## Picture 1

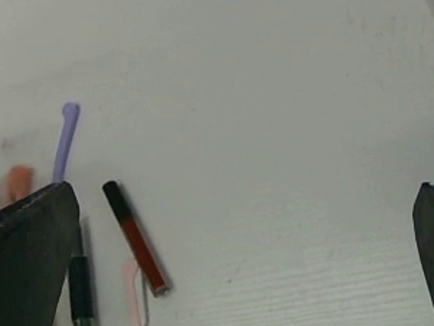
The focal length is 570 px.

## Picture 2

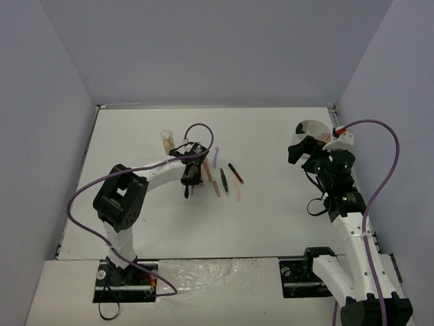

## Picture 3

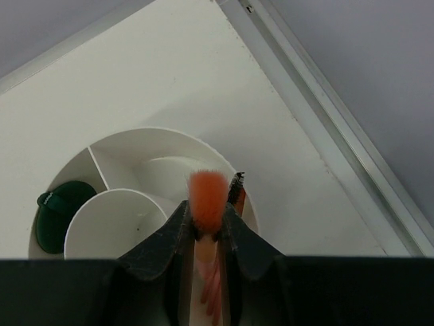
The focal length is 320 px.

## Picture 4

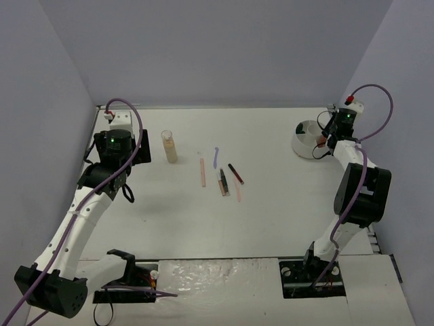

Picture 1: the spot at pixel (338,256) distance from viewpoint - 37.6 centimetres.
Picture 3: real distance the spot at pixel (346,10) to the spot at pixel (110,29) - 23.4 centimetres.
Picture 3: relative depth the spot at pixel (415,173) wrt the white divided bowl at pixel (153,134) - 5.8 centimetres.
